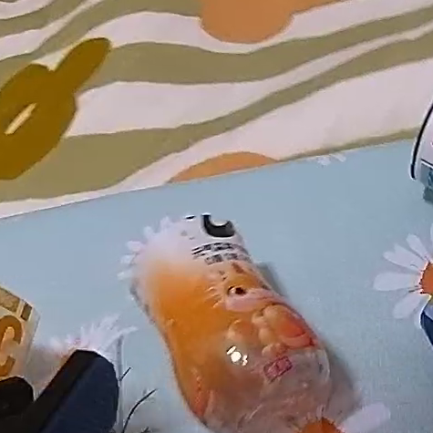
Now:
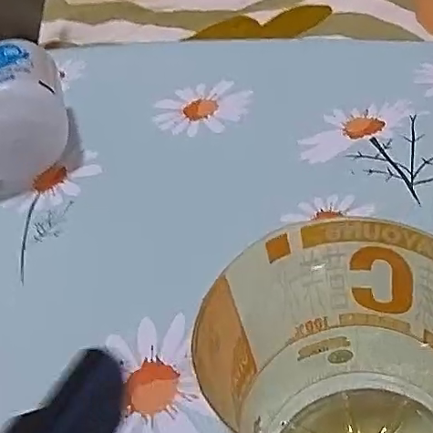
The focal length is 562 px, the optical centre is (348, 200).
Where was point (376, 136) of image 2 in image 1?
hidden
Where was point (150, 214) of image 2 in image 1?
out of view
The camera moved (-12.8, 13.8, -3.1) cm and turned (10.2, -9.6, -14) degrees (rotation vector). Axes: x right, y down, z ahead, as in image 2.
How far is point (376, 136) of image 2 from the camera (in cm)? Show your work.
Match in image 1: hidden, so can't triangulate
Estimated depth: about 28.8 cm
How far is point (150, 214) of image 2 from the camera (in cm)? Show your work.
Match in image 1: out of view, so can't triangulate
Estimated depth: about 25.2 cm
